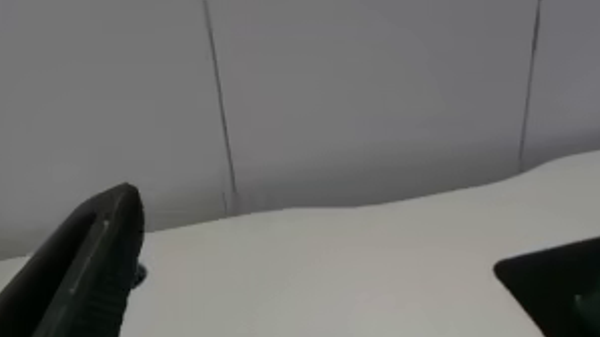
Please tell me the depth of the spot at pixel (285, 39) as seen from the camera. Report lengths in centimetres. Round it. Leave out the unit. 77
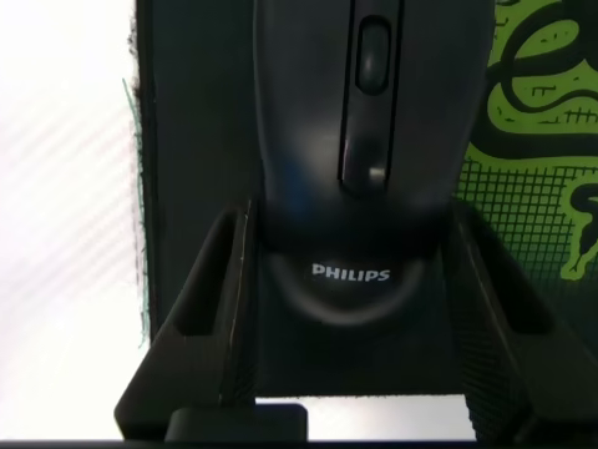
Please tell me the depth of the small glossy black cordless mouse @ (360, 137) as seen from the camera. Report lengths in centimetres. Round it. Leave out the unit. 9
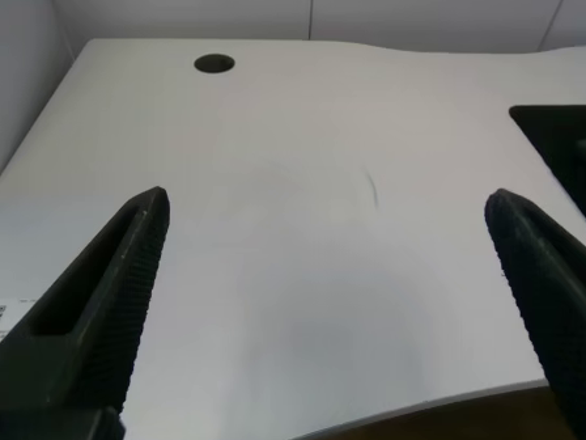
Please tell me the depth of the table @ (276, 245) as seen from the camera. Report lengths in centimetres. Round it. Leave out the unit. 38
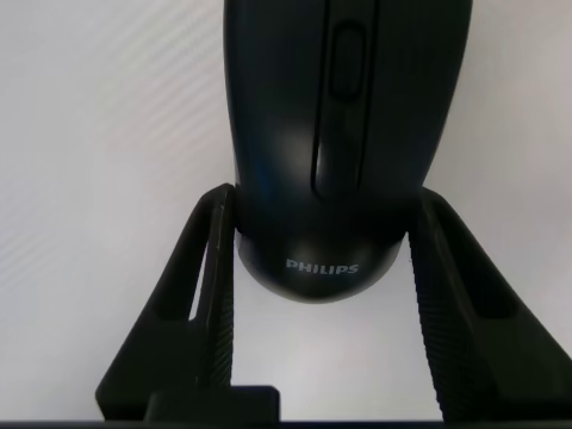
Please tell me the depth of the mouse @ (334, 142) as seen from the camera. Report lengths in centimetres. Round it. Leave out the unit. 9
